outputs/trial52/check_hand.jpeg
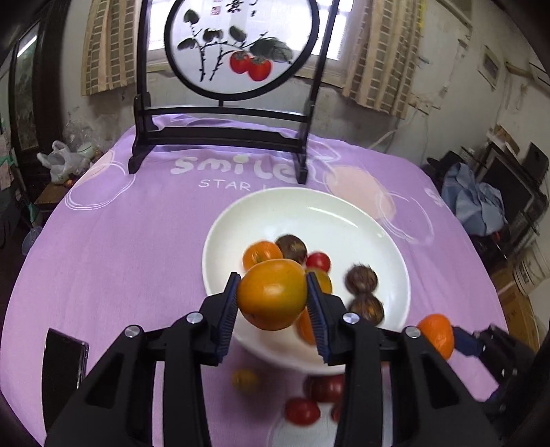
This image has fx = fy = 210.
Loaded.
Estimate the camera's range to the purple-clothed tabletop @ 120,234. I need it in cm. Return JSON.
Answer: {"estimate_cm": 24.0}
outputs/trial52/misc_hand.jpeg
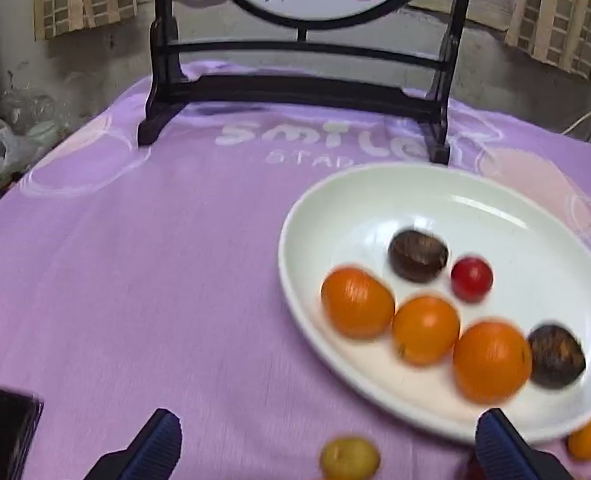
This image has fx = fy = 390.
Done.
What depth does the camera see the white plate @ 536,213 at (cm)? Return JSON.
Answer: {"estimate_cm": 30.0}
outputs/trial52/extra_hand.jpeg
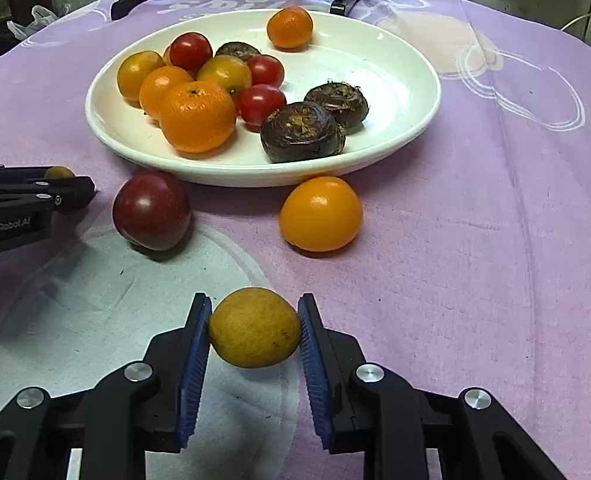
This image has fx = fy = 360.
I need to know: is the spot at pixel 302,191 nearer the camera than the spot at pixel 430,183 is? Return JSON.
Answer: {"estimate": true}
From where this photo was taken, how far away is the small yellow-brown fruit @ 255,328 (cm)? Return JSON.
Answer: {"estimate_cm": 10.6}
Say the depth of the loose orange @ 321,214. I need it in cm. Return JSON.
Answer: {"estimate_cm": 15.9}
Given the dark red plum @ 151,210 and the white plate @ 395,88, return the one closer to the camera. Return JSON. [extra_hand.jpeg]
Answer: {"estimate": "dark red plum"}
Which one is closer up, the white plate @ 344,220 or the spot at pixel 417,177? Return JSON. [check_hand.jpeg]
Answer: {"estimate": "white plate @ 344,220"}
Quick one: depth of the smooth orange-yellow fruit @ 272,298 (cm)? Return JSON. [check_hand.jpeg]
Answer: {"estimate_cm": 9.6}
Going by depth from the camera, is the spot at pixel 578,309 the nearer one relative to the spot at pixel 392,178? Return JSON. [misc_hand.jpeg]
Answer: {"estimate": true}
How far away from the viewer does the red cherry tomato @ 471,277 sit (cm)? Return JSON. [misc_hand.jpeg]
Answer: {"estimate_cm": 23.4}
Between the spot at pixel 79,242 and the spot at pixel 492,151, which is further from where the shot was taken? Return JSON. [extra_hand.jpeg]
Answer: {"estimate": "spot at pixel 492,151"}
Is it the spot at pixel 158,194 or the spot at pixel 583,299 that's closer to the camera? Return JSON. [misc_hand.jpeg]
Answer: {"estimate": "spot at pixel 583,299"}
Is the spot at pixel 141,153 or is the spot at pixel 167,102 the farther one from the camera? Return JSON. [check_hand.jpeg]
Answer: {"estimate": "spot at pixel 167,102"}
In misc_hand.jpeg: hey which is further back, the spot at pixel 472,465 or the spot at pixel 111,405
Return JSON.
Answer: {"estimate": "spot at pixel 111,405"}
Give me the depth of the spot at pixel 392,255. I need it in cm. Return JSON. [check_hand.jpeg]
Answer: {"estimate_cm": 26.3}
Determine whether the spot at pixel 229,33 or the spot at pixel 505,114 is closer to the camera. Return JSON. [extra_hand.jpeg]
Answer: {"estimate": "spot at pixel 505,114"}
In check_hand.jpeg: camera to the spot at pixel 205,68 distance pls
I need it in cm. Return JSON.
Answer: {"estimate_cm": 29.9}
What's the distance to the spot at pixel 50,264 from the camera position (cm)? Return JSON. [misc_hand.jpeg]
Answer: {"estimate_cm": 26.3}
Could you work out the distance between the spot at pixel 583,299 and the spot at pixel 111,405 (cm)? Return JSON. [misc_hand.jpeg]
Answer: {"estimate_cm": 34.0}
